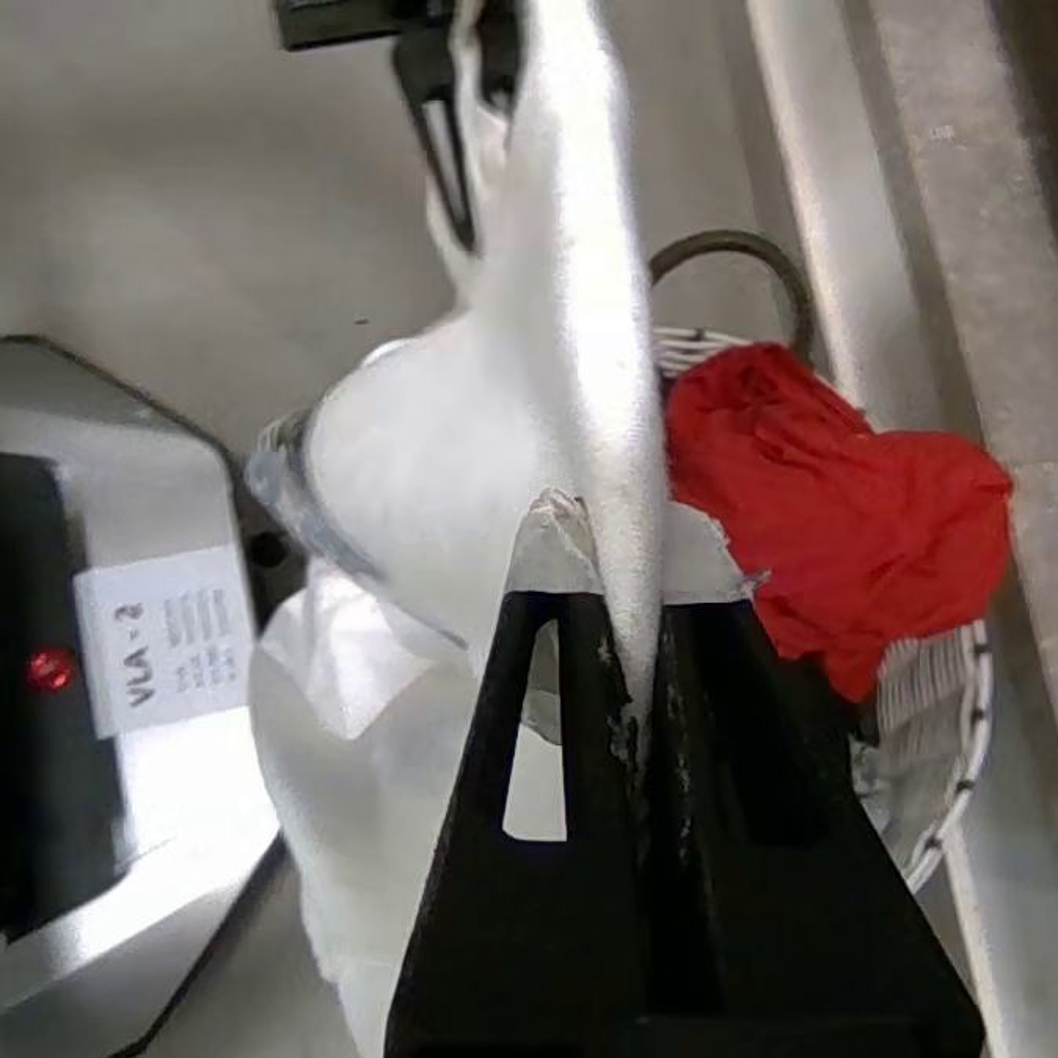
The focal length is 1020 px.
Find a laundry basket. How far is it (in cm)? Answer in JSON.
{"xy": [914, 771], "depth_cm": 61.1}
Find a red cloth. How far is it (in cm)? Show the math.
Pixel: (859, 512)
Endpoints: (739, 347), (941, 632)
Apparent size = sqrt((941 - 739)^2 + (632 - 347)^2) = 349 px
Actual size ≈ 20.5 cm
Depth = focal length * actual size / apparent size = 1020 * 20.5 / 349 = 59.9 cm
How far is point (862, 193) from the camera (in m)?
0.813
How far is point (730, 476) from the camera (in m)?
0.565
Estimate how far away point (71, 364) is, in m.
0.696
